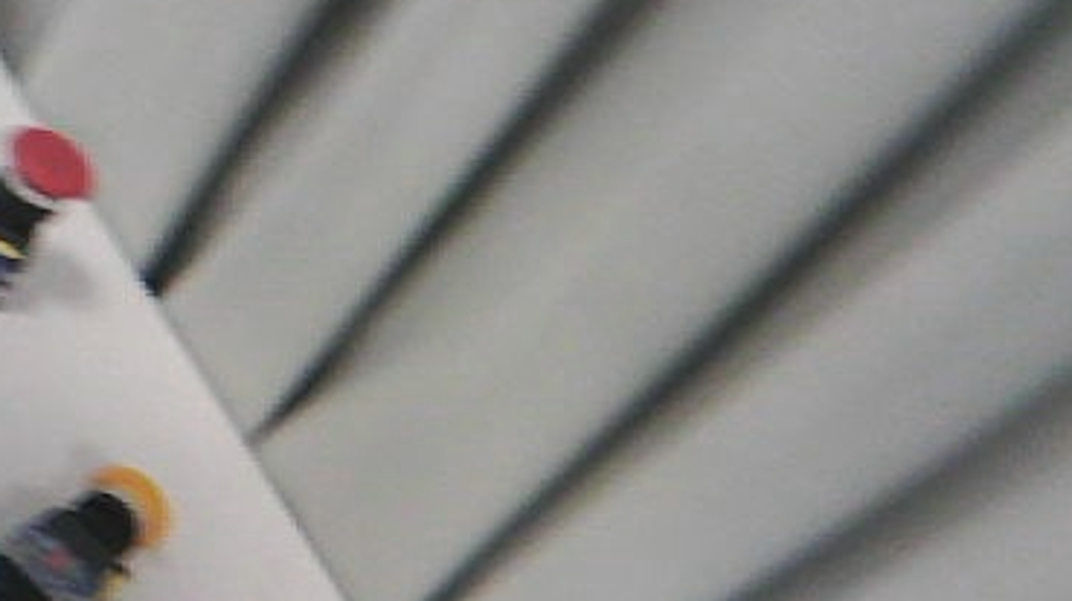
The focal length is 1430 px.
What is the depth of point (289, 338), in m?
0.676
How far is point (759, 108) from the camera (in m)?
0.509
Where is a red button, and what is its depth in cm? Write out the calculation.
Position in the image: (45, 158)
Endpoints: (13, 164), (88, 164)
Span in pixels = 88 - 13 = 75 px
True span ≈ 3.3 cm
Distance from the camera = focal length * true span / span in pixels = 1430 * 3.3 / 75 = 62.9 cm
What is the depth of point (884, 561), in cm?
53.8
